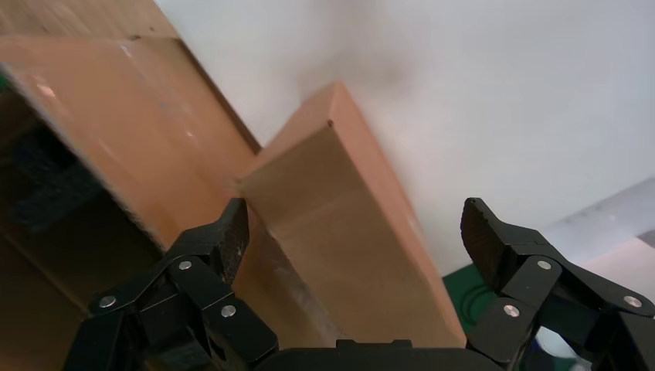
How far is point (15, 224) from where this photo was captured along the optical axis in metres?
0.392

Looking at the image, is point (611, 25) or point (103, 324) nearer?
point (103, 324)

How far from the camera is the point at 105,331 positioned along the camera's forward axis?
0.264 feet

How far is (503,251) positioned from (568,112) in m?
0.318

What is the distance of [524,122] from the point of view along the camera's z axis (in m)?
0.356

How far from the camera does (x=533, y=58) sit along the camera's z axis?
0.327 meters

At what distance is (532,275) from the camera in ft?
0.322

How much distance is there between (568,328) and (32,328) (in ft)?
1.697

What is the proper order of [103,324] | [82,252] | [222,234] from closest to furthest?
[103,324]
[222,234]
[82,252]

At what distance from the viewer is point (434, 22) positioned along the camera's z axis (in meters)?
0.312

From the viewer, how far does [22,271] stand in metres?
0.393

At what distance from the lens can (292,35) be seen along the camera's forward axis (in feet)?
1.032

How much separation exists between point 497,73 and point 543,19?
0.190ft

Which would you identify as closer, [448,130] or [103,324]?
[103,324]

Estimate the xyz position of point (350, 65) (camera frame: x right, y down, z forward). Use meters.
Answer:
(0.021, -0.122, 0.328)

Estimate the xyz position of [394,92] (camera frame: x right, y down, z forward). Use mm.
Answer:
(67, -99, 340)

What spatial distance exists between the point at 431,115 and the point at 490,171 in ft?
0.327

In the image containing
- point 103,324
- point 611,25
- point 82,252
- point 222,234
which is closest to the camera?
point 103,324

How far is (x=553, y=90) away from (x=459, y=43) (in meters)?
0.113

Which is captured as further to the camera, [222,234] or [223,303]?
[222,234]

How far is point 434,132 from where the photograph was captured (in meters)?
0.361

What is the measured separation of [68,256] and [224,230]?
429mm

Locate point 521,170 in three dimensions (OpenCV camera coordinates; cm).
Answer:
(22.1, -2.2, 38.1)
